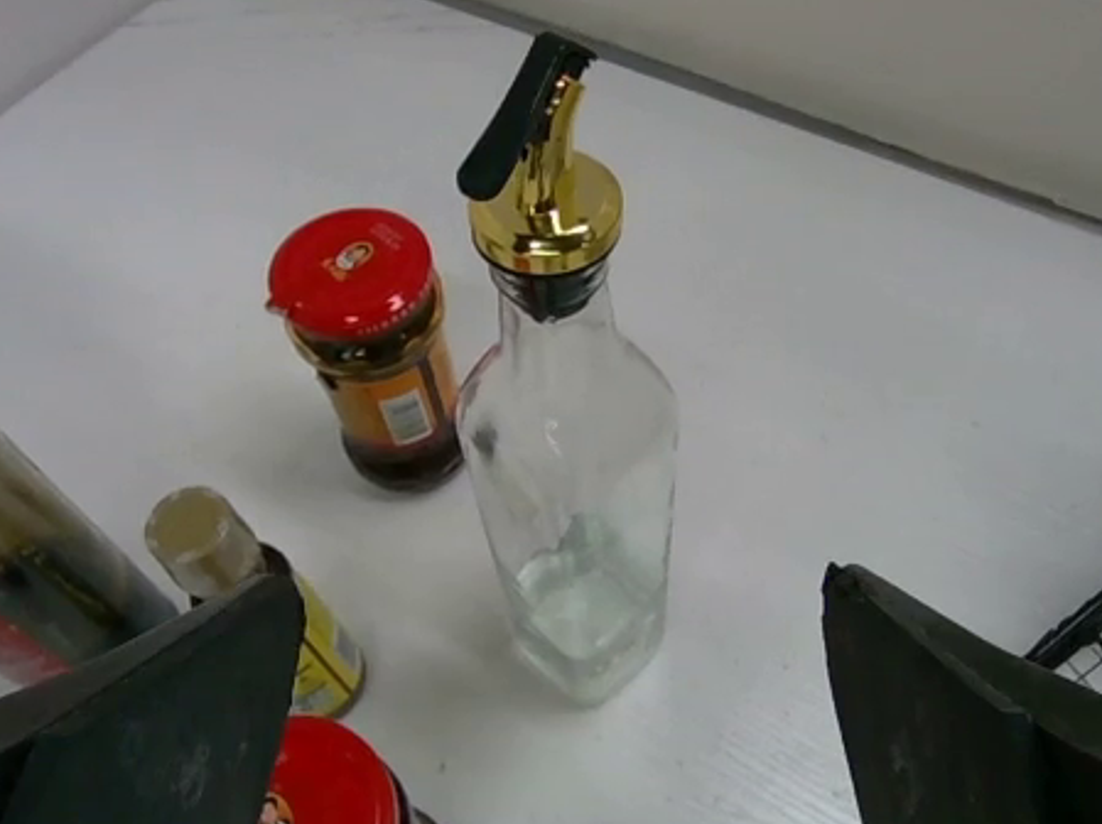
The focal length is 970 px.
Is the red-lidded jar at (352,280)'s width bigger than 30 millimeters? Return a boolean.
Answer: true
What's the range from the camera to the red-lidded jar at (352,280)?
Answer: about 0.375 meters
